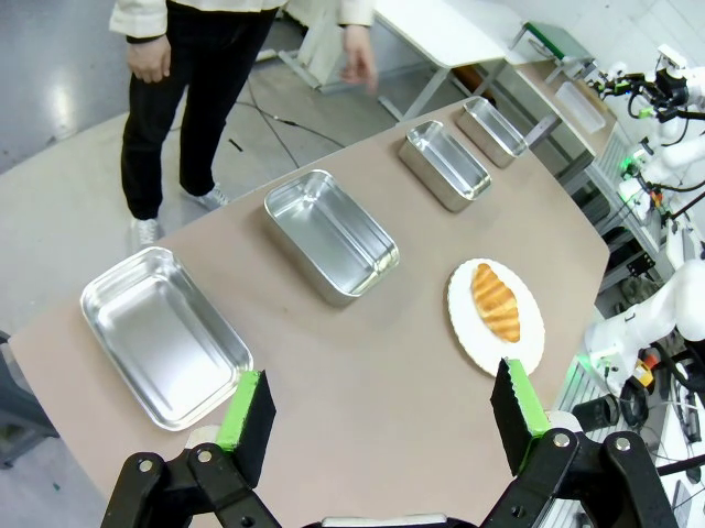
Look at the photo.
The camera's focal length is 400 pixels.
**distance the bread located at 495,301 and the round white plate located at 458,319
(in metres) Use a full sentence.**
Taking depth into account, the bread located at 495,301 and the round white plate located at 458,319 are 0.076 m apart.

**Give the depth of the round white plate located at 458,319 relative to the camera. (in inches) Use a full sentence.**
From the viewpoint of this photo, the round white plate located at 458,319 is 24.7 in away.

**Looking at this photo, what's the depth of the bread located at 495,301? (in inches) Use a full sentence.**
The bread located at 495,301 sits 25.4 in from the camera.

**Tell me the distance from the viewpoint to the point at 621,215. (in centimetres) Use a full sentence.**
From where the picture was taken, the point at 621,215 is about 153.0 cm away.

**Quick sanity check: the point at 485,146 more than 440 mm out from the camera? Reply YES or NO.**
YES

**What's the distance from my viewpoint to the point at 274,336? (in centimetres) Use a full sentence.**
The point at 274,336 has a depth from the camera of 49.5 cm.

